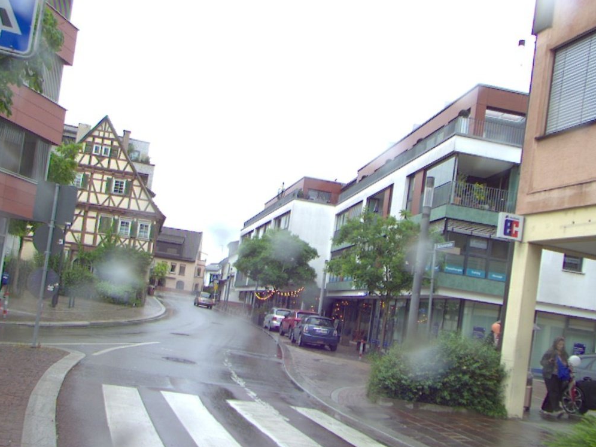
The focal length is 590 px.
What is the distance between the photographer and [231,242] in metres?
78.1

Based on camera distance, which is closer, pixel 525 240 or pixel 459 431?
pixel 459 431

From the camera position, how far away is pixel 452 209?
26.7 meters

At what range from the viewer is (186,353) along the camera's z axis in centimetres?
1550

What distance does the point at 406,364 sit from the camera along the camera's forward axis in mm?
10834

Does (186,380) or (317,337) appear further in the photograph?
(317,337)

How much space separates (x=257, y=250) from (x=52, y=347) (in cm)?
3006

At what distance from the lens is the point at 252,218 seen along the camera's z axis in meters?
64.8

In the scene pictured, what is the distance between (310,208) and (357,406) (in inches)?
1447

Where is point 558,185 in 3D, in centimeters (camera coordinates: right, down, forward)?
(438, -58, 1045)

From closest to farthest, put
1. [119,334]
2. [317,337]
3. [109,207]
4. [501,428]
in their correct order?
[501,428], [119,334], [317,337], [109,207]

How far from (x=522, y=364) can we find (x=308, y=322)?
1567 cm

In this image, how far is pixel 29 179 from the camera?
80.5ft

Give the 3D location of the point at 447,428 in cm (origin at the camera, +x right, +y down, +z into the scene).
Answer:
(227, 302, 891)

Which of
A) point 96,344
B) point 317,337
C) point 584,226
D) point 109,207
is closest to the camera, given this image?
point 584,226

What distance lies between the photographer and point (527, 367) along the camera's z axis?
34.6 feet

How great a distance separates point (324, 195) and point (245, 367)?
39.2 meters

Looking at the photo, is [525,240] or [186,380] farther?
[525,240]

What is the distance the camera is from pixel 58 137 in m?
21.9

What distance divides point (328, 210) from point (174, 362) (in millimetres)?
35115

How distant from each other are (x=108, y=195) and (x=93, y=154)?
127 inches

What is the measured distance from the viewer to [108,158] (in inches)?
1766

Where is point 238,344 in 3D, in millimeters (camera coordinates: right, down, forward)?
(-2275, 4393, 21870)
